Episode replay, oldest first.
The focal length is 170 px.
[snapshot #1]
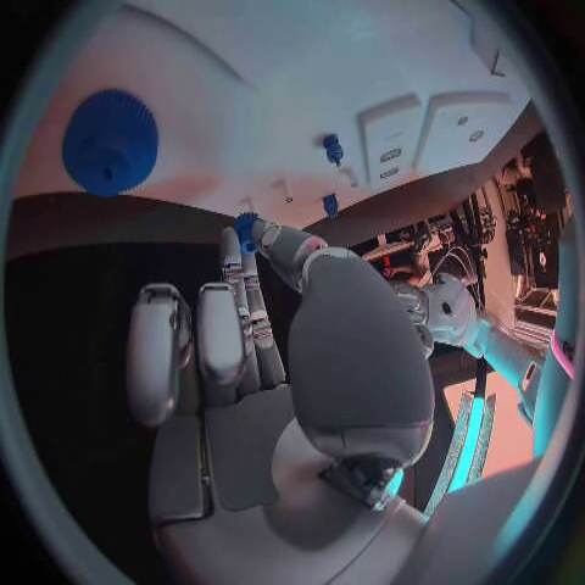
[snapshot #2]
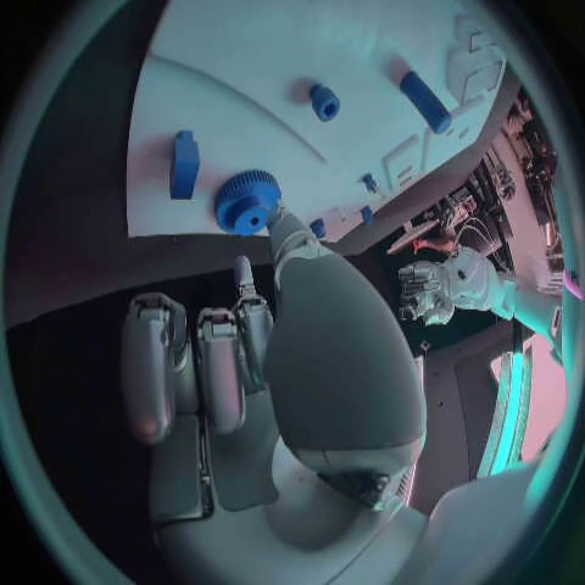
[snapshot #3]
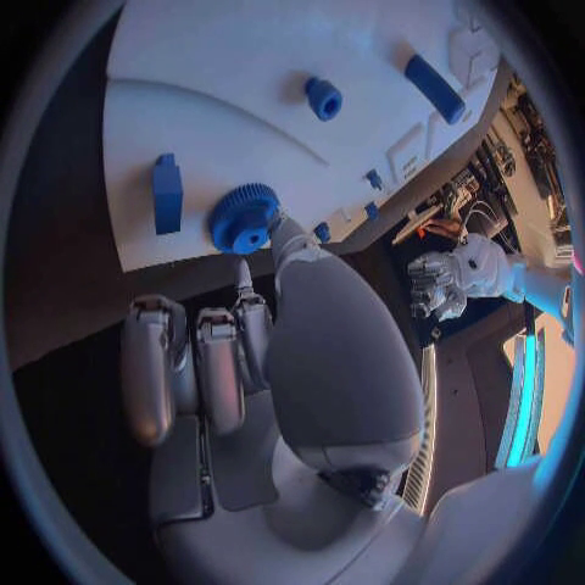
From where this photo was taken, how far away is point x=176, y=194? 52 mm
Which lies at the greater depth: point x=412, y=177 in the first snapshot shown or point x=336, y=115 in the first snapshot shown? Point x=412, y=177 in the first snapshot shown
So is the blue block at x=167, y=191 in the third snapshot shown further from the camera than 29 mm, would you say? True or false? True
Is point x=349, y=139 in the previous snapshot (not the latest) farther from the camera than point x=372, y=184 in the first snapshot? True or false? False
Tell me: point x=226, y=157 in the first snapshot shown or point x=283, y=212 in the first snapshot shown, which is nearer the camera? Point x=226, y=157 in the first snapshot shown
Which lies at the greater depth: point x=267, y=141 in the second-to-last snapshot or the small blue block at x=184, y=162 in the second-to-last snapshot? Point x=267, y=141 in the second-to-last snapshot
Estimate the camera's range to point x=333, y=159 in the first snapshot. 114 mm
